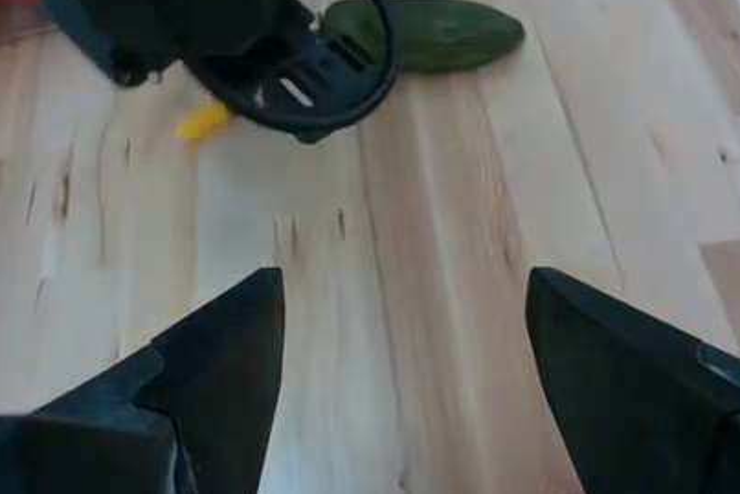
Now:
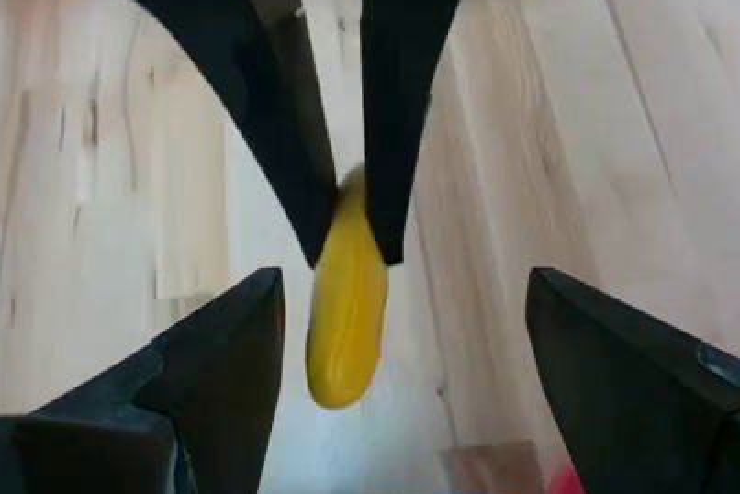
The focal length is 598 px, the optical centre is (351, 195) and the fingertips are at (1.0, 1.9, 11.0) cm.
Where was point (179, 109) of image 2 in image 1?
[151, 185]
